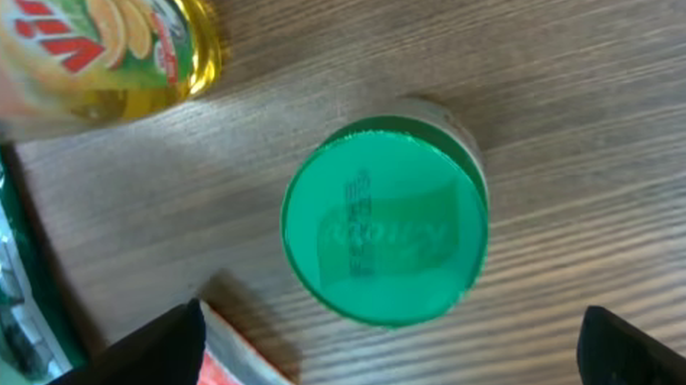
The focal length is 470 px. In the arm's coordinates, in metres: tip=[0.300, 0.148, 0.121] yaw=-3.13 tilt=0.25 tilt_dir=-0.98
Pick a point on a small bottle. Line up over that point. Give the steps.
Small bottle: pixel (74, 41)
Spot straight below the gripper: (413, 235)
Error right in the picture ≈ -0.104 m
Error up in the picture ≈ 0.057 m
Picture right, in the arm's axes = (cos(yaw), sin(yaw)) = (cos(-3.13), sin(-3.13)) = (-1.000, -0.012)
Picture up, in the arm's axes = (-sin(yaw), cos(yaw)) = (0.012, -1.000)
Move = error right × picture right + error up × picture up = -0.104 × (-1.000, -0.012) + 0.057 × (0.012, -1.000) = (0.105, -0.056) m
Target = tip + move = (0.300, 0.148) + (0.105, -0.056) = (0.405, 0.092) m
Distance to move = √(0.105² + (-0.056)²) = 0.119 m
Already lined up (within 0.02 m)? 0.119 ≥ 0.02, so no
